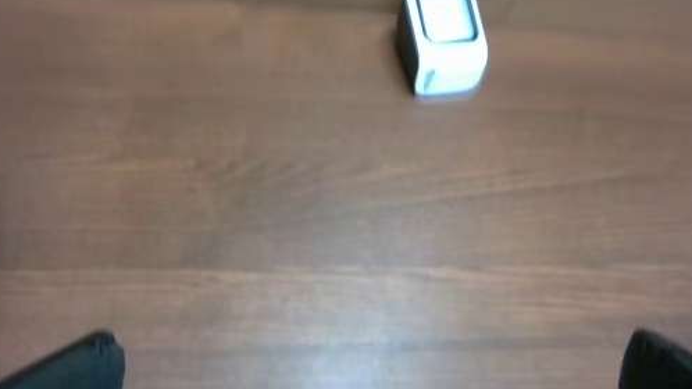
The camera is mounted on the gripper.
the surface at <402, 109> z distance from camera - 55.1 centimeters
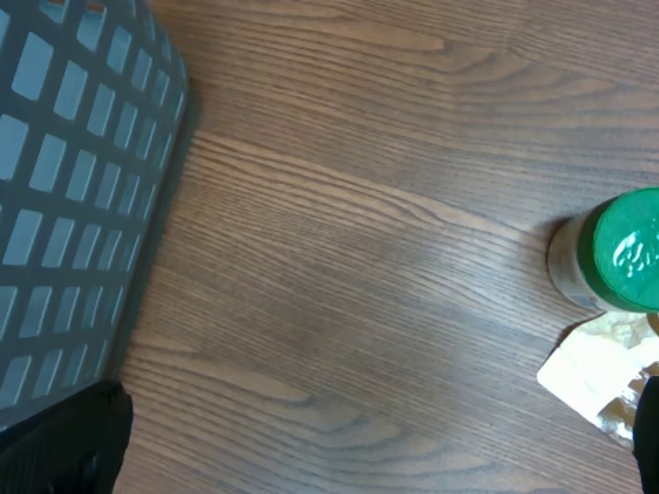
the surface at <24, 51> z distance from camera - 19.1 centimeters
